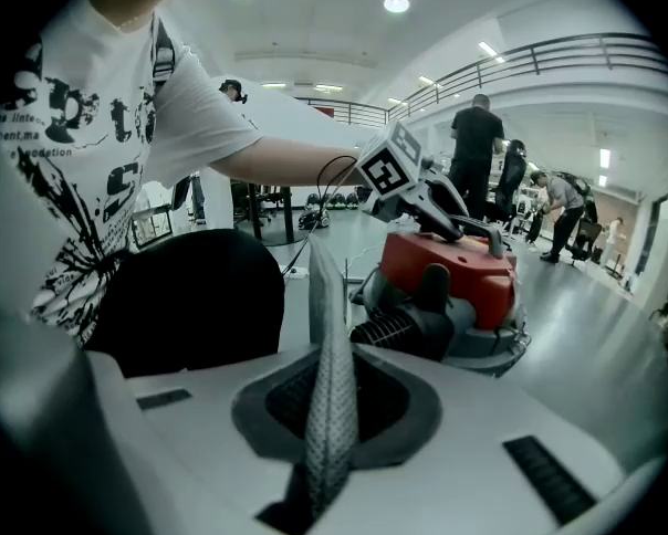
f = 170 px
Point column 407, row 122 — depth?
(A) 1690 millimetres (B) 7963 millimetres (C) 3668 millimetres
C
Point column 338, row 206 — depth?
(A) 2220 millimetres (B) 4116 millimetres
B
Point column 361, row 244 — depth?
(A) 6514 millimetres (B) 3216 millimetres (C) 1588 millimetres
C
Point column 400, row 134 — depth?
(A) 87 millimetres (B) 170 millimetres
B
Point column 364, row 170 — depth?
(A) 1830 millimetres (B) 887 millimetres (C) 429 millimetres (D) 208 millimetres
D
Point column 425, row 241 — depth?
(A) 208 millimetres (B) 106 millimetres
A
